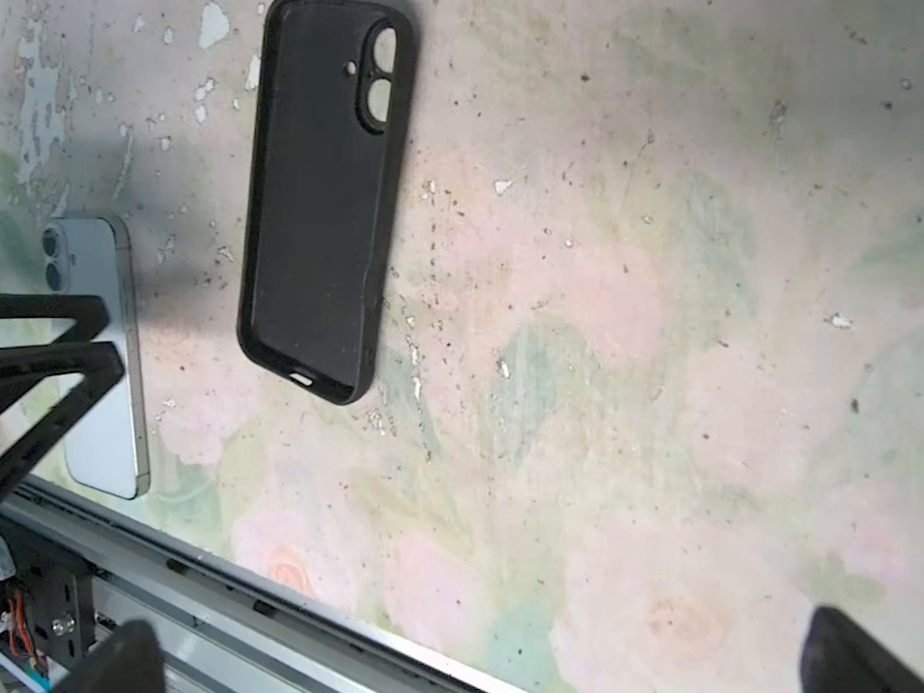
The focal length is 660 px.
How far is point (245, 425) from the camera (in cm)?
31.8
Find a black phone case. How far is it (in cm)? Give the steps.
Location: (323, 176)
Opposite edges: (295, 380), (346, 0)
Size in the image = √((346 - 295)² + (380 - 0)²) = 383 px
True size ≈ 15.3 cm
Distance from the camera = focal length × true size / size in the image = 660 × 15.3 / 383 = 26.4 cm
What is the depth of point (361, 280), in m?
0.272
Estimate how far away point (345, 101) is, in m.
0.265
